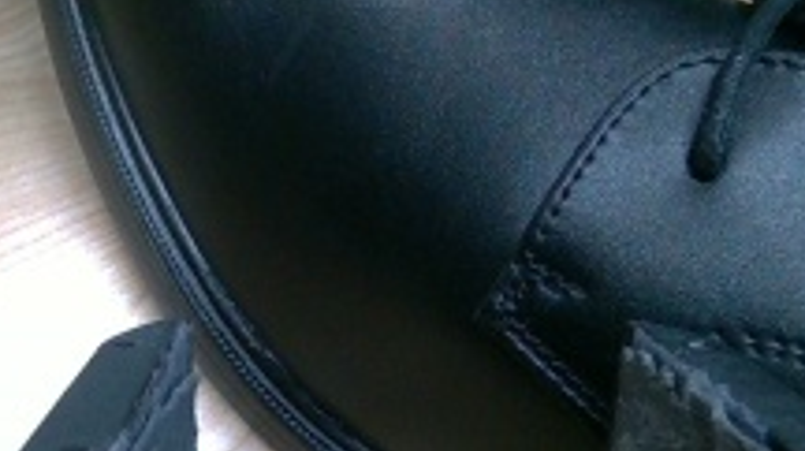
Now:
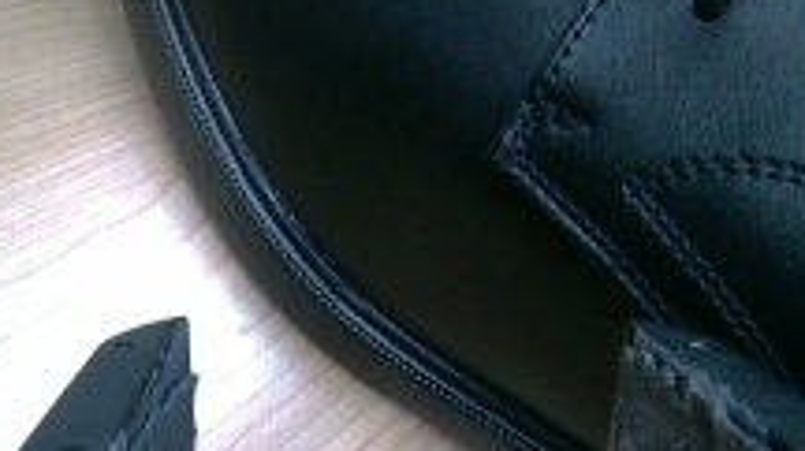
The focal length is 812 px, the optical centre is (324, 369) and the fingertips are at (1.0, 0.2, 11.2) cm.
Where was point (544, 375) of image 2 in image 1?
out of view
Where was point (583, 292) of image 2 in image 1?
out of view
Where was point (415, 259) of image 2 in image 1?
[399, 401]
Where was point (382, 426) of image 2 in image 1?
out of view
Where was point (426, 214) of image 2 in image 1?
[410, 362]
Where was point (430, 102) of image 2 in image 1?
[411, 252]
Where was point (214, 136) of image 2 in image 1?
[178, 265]
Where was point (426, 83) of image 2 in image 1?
[406, 233]
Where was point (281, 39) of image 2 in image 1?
[245, 174]
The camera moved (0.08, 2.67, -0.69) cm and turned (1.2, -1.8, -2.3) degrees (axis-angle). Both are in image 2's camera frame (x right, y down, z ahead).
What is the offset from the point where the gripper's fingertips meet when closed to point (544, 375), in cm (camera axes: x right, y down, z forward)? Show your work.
Match in image 1: out of view, so can't triangulate
Depth by eye ≈ 12.6 cm
Right of the camera = (x − centre x) × depth ÷ focal length = (544 − 324) × 12.6 ÷ 812 = 3.4 cm
Down from the camera = (y − centre y) × depth ÷ focal length = (375 − 369) × 12.6 ÷ 812 = 0.1 cm
From the fingertips = (right, down, depth) − fingertips = (3.4, 0.1, 12.6) − (1.0, 0.2, 11.2) = (2.4, -0.1, 1.4) cm
Between the fingers? maybe
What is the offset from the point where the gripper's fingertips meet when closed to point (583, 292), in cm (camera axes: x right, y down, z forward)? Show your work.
Match in image 1: out of view, so can't triangulate
Depth by eye ≈ 11.8 cm
Right of the camera = (x − centre x) × depth ÷ focal length = (583 − 324) × 11.8 ÷ 812 = 3.8 cm
Down from the camera = (y − centre y) × depth ÷ focal length = (292 − 369) × 11.8 ÷ 812 = -1.1 cm
From the fingertips = (right, down, depth) − fingertips = (3.8, -1.1, 11.8) − (1.0, 0.2, 11.2) = (2.8, -1.3, 0.6) cm
Between the fingers? maybe
